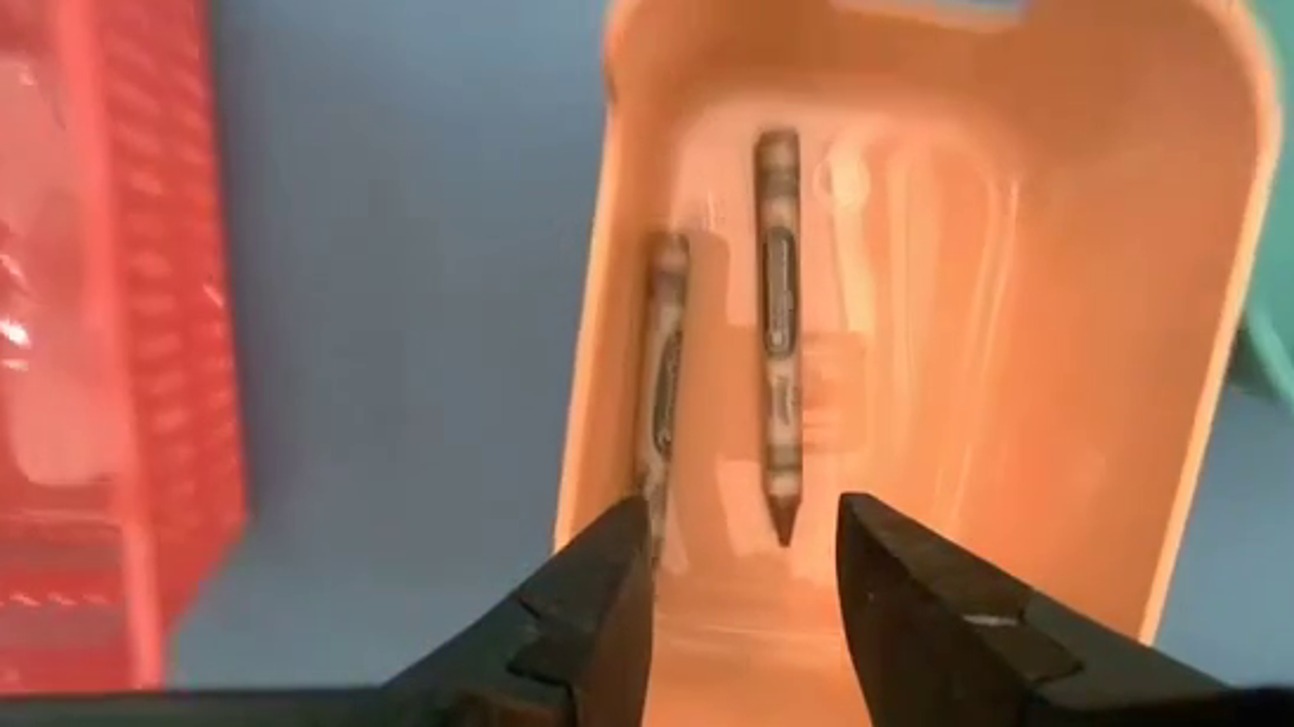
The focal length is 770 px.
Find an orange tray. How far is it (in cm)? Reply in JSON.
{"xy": [1040, 142], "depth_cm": 15.7}
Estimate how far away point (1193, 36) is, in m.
0.116
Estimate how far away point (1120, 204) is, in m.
0.140
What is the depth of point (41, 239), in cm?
16.4
